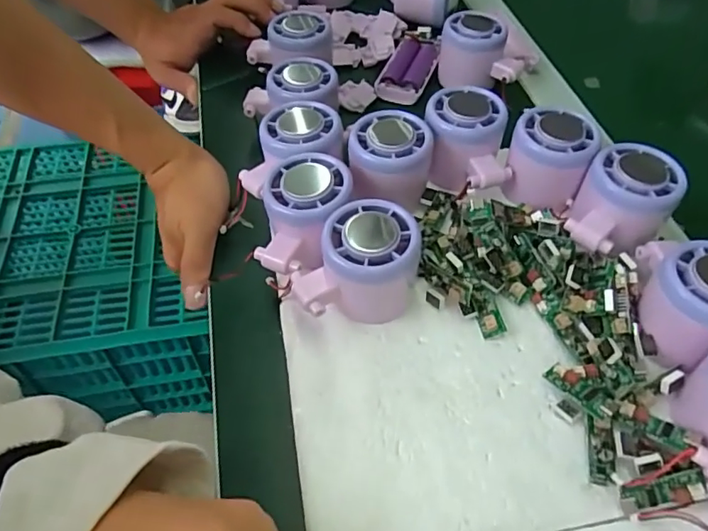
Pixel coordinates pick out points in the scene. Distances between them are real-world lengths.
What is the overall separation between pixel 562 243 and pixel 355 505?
0.203m

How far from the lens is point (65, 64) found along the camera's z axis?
32.8cm

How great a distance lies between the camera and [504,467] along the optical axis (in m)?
0.272

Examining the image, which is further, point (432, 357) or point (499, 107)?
point (499, 107)

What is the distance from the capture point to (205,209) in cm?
36.0

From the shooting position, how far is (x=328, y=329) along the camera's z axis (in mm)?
323

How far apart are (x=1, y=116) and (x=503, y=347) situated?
1732 millimetres

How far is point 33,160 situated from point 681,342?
0.978m

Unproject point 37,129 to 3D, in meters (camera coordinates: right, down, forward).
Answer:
(-0.907, -0.391, 1.543)

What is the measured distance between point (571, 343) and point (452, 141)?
15.2 cm

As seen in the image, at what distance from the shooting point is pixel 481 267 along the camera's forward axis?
1.135ft

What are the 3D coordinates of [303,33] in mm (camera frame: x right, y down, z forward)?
(-43, -198, 457)

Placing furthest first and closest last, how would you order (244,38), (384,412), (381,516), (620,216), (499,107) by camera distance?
(244,38), (499,107), (620,216), (384,412), (381,516)

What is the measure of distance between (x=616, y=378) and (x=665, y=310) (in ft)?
0.155

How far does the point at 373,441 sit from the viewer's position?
0.921 feet

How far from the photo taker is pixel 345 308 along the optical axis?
12.70 inches

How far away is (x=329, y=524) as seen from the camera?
258mm

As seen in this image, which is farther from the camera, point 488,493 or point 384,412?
point 384,412

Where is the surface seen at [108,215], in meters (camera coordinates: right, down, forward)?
(-0.393, -0.080, 0.858)

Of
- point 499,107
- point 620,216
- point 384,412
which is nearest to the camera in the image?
point 384,412

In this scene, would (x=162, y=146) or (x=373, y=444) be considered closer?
(x=373, y=444)

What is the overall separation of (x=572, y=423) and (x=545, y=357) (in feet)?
0.133

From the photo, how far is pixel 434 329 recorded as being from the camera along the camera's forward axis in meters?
0.324
